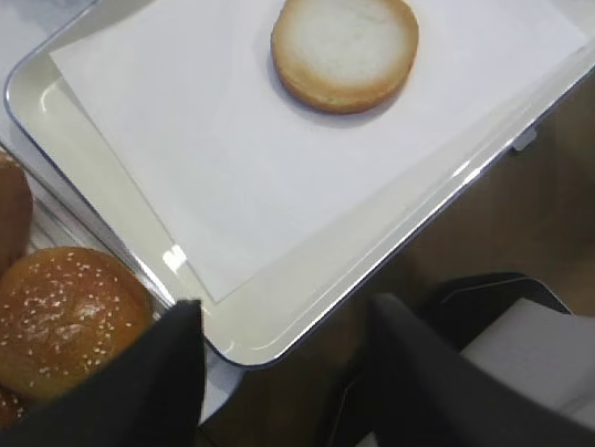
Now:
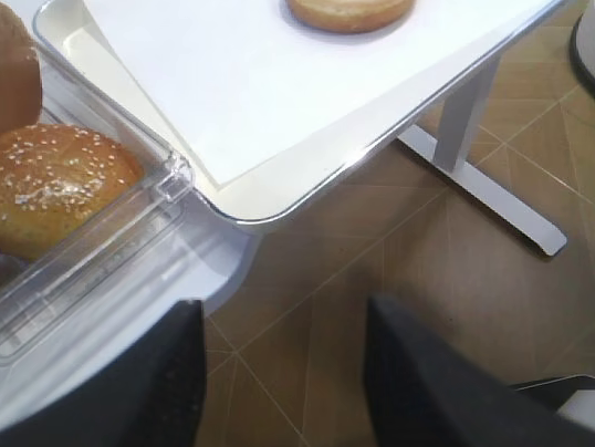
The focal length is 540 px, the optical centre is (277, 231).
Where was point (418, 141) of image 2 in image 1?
hidden
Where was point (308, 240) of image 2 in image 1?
hidden
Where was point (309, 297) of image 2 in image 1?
hidden
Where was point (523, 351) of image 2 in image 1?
[482, 244]
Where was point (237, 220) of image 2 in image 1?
[236, 366]
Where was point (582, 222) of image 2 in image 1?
[558, 115]
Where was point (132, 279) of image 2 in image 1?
hidden
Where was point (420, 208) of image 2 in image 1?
hidden
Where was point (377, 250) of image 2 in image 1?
hidden
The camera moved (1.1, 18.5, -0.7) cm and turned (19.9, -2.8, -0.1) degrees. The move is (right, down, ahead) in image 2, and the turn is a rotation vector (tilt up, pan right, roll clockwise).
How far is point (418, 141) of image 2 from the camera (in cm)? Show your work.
Match in image 1: hidden, so can't triangulate
Depth by eye ~ 132.6 cm
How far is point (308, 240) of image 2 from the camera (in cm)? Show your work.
Match in image 1: hidden, so can't triangulate
Depth by eye ~ 125.0 cm
